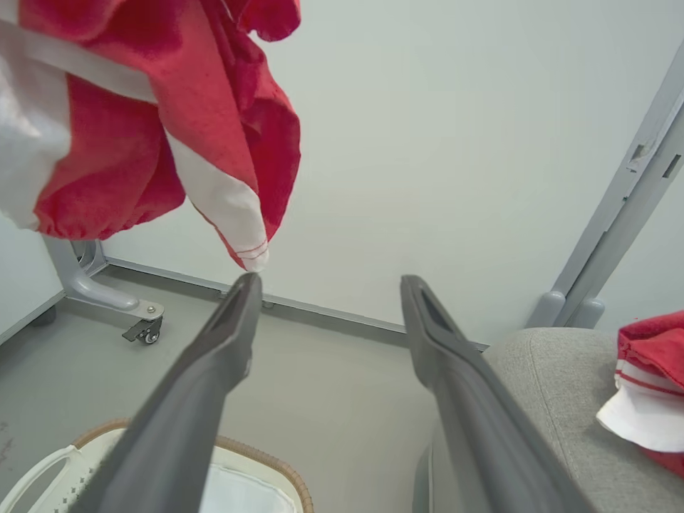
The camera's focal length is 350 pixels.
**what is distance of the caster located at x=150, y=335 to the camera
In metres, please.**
Estimated at 0.684 m.

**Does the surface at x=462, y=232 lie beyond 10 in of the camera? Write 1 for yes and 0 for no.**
1

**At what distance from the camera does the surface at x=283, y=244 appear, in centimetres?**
Depth: 69.3 cm.

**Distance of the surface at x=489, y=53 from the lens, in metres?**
It's roughly 0.485 m from the lens.

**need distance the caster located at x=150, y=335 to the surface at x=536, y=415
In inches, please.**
Just about 26.4 in.

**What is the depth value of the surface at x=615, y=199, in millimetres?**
Close to 556 mm.

